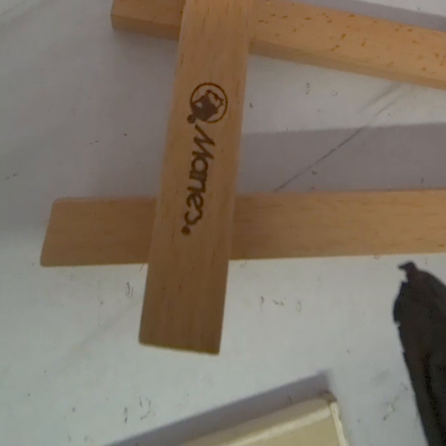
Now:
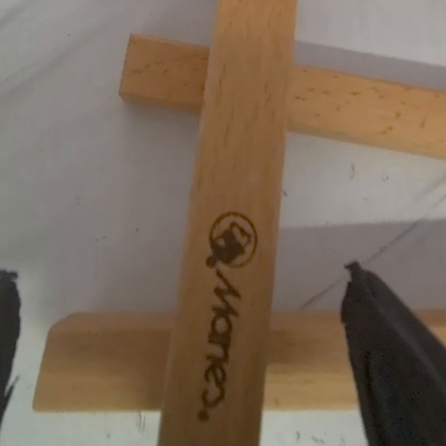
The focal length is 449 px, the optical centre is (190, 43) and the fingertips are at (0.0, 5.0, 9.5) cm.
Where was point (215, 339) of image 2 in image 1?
[195, 175]
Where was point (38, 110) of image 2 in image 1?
[38, 34]
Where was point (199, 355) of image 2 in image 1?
[181, 189]
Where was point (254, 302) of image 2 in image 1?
[225, 150]
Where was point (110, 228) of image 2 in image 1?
[102, 133]
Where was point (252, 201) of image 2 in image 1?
[223, 76]
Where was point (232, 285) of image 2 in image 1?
[208, 136]
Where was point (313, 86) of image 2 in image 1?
[274, 12]
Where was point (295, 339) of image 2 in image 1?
[259, 203]
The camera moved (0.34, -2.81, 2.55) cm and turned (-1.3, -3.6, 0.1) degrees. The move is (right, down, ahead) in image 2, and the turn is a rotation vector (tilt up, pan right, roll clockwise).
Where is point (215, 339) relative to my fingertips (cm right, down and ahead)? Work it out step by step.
Match in image 1: (195, 175)
Lens distortion: small
Corrected for the turn = (195, 175) rotated by (1.3, 3.6, -0.1) degrees = (223, 164)
Disparity in y = 164 - 339 = -175 px
Pixels from centre = 164 - 43 = 121 px
Depth = (focal length * move down - pixels from centre * move ahead) / disparity = (449 * (-2.81) - 121 * 2.55) / (-175) = (-1261.69 - 308.55) / (-175) = -1570.24 / (-175) = 9.0 cm
Right of the camera ~ 0.5 cm
Down from the camera ~ 5.5 cm
Offset = (right, down, depth) - fingertips = (0.5, 5.5, 9.0) - (0.0, 5.0, 9.5) = (0.5, 0.5, -0.5) cm
Between the fingers? yes
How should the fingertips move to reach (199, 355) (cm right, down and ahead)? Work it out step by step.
Match in image 1: (181, 189)
Lens distortion: small
Corrected for the turn = (181, 189) rotated by (1.3, 3.6, -0.1) degrees = (209, 178)
Disparity in y = 178 - 355 = -177 px
Pixels from centre = 178 - 43 = 135 px
Depth = (focal length * move down - pixels from centre * move ahead) / disparity = (449 * (-2.81) - 135 * 2.55) / (-177) = (-1261.69 - 344.25) / (-177) = -1605.94 / (-177) = 9.1 cm
Right of the camera ~ 0.2 cm
Down from the camera ~ 5.9 cm
Offset = (right, down, depth) - fingertips = (0.2, 5.9, 9.1) - (0.0, 5.0, 9.5) = (0.2, 0.9, -0.4) cm
Between the fingers? yes
